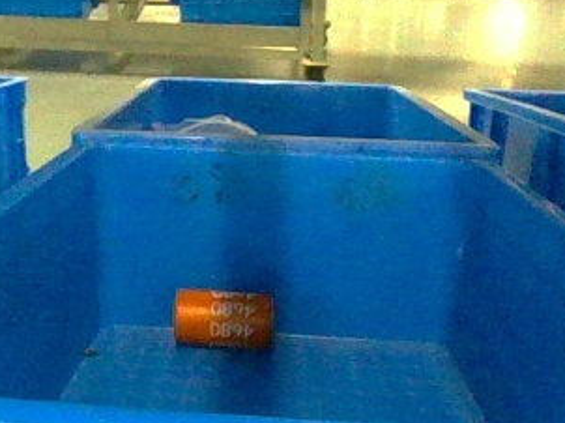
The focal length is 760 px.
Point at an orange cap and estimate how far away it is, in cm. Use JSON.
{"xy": [208, 317], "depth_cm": 59.6}
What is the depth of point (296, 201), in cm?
59.9
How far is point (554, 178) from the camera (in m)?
0.75
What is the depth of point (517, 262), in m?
0.48
